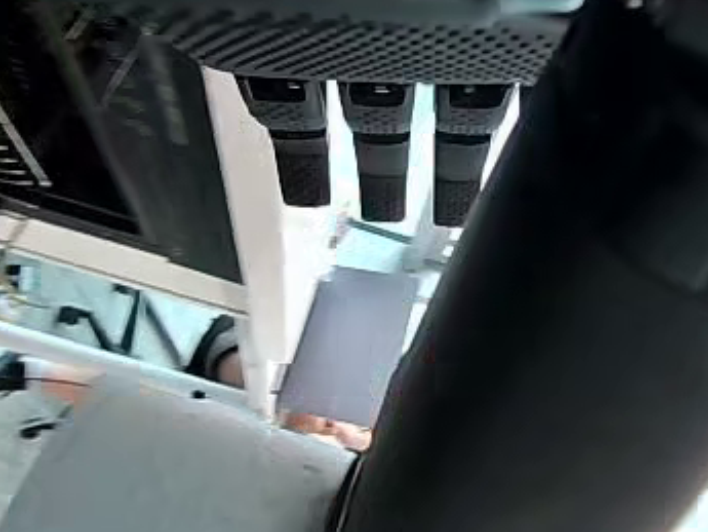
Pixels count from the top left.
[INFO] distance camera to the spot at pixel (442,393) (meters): 0.057
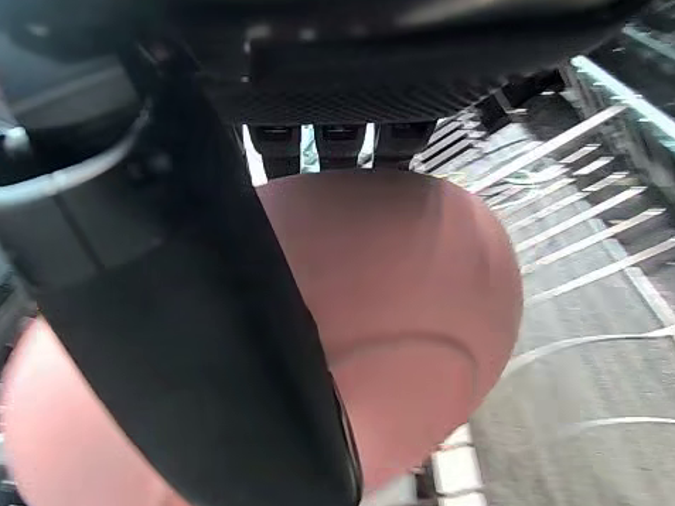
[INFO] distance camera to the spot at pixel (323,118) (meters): 0.072
